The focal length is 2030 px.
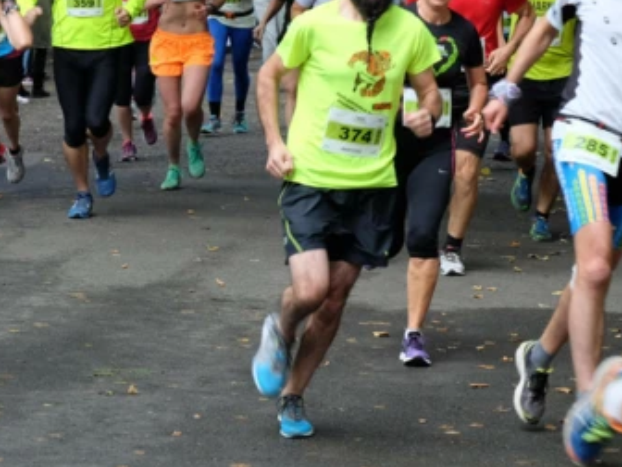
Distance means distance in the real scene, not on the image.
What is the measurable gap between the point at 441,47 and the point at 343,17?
2323 millimetres

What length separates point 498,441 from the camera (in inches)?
312

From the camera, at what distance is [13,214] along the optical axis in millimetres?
13981

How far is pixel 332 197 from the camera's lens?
25.3 ft

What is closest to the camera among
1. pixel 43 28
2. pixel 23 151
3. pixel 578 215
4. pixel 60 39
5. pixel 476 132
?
pixel 578 215

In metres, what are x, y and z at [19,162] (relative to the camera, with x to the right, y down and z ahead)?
(-2.21, -0.54, 15.55)

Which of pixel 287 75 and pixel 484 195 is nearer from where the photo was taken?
pixel 287 75

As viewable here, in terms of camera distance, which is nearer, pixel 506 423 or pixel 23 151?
pixel 506 423

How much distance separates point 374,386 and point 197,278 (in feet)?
9.47

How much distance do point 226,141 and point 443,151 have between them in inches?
377

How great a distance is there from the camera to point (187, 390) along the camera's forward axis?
28.9 ft

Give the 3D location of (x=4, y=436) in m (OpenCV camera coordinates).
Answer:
(-1.17, 0.77, 7.86)

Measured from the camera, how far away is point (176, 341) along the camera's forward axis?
9.86 meters

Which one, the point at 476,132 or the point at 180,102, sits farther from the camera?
the point at 180,102

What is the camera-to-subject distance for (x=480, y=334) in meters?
10.2

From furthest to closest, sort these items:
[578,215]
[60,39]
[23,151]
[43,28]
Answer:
[43,28] → [23,151] → [60,39] → [578,215]

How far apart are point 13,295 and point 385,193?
3.65 metres

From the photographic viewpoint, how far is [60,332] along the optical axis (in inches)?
393

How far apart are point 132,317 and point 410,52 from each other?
307 centimetres

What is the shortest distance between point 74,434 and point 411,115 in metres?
1.79

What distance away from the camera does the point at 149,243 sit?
42.0 feet

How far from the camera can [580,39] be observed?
806cm

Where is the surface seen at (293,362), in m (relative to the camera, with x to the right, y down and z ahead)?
(-0.07, 0.50, 7.98)
